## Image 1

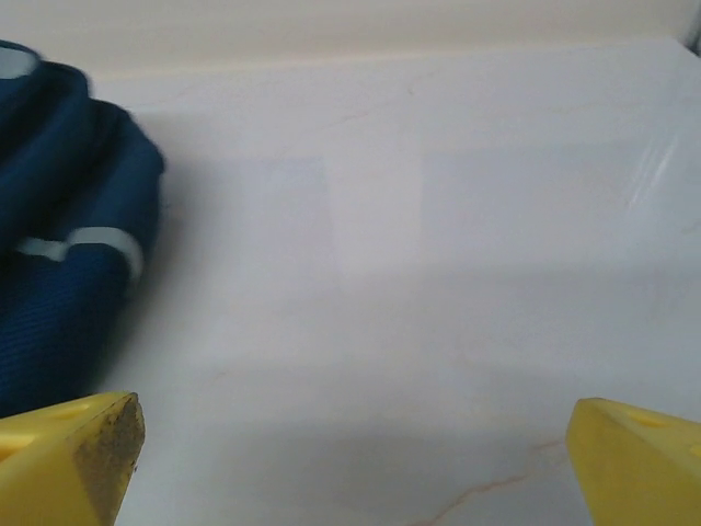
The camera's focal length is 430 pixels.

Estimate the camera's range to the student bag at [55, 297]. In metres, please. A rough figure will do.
0.17 metres.
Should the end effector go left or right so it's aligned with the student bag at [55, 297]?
Left.
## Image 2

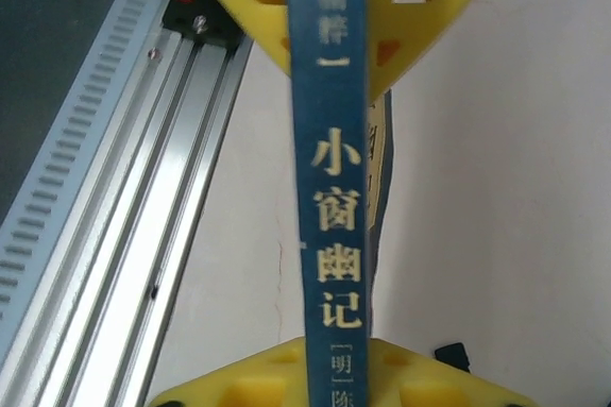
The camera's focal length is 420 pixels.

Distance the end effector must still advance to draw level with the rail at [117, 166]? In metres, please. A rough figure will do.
0.23 metres.
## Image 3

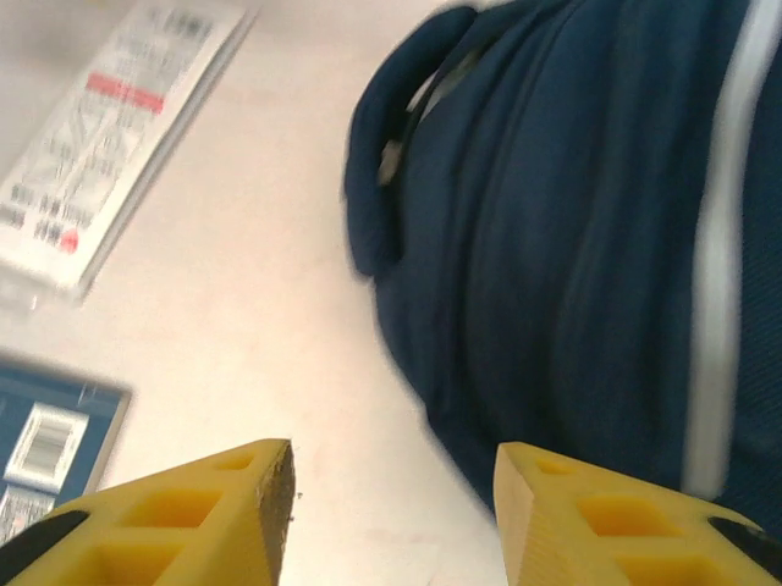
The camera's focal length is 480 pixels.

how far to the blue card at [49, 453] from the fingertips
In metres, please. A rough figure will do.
0.22 metres.
